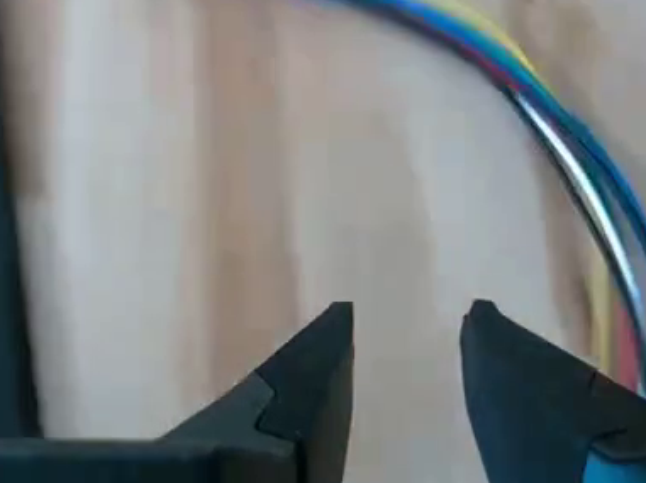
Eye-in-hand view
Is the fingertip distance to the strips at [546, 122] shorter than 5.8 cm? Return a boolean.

false

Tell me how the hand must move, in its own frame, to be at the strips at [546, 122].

right 5.1 cm / up 2.7 cm / forward 8.5 cm

